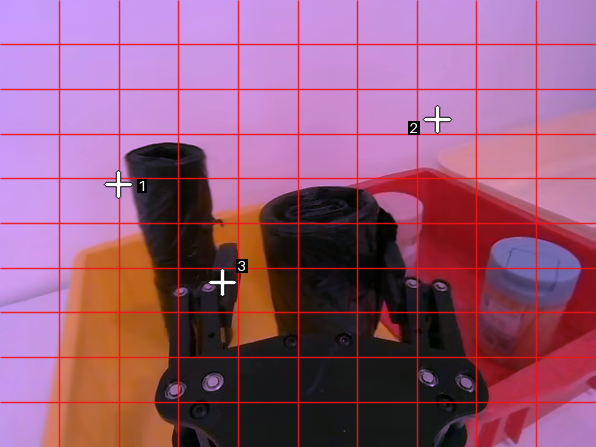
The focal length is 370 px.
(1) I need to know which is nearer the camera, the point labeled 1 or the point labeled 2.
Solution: The point labeled 1, by the look of it.
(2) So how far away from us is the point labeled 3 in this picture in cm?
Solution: It's roughly 15.6 cm from the lens.
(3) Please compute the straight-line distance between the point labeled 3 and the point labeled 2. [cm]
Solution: Approximately 43.6 cm.
